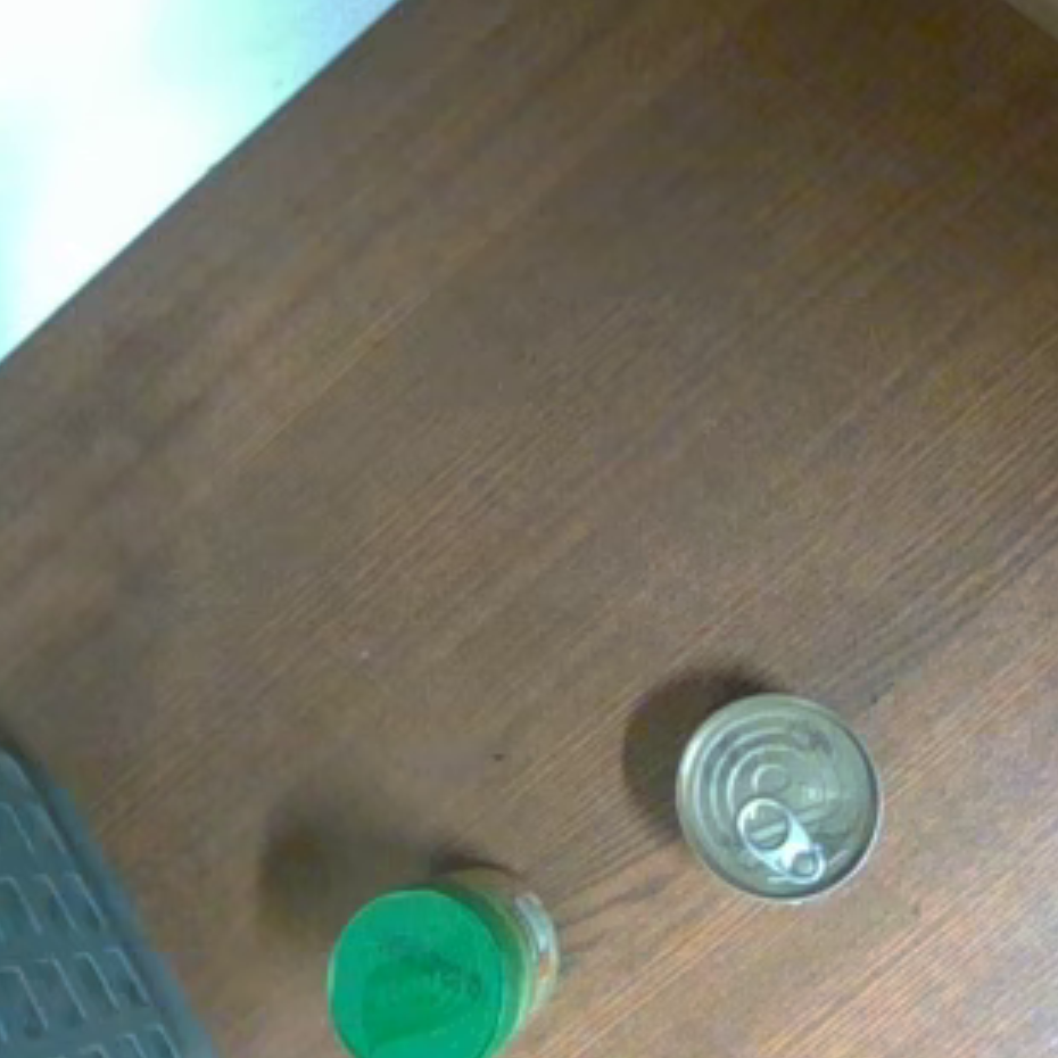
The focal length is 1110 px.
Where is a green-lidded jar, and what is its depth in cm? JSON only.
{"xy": [445, 970], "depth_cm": 37.9}
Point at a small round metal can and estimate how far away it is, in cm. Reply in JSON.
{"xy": [779, 783], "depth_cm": 41.7}
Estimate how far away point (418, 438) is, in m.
0.52
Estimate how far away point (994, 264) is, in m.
0.48
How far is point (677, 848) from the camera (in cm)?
45.0
